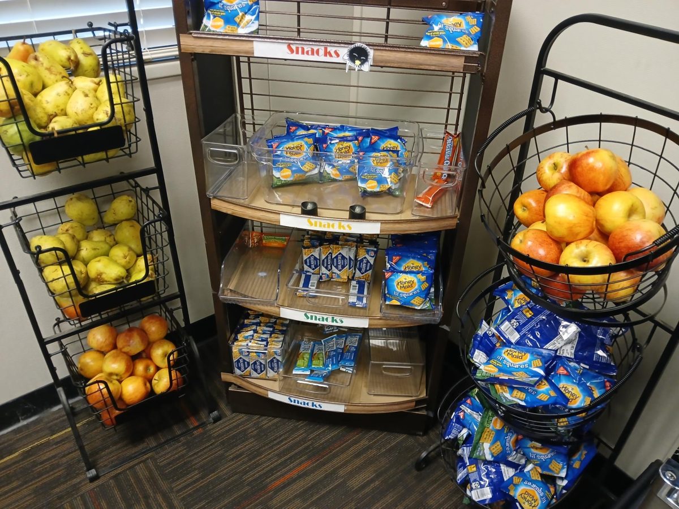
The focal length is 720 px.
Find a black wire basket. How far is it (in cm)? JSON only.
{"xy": [540, 417], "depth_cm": 113.7}
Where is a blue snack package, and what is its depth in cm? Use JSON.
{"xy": [536, 328], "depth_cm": 117.5}
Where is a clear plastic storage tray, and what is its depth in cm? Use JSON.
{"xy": [338, 188], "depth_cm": 133.2}
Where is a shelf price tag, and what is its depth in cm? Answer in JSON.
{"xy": [329, 224], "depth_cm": 124.1}
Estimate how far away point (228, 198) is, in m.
1.282
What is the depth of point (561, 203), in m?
0.983
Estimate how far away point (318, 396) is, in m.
1.471
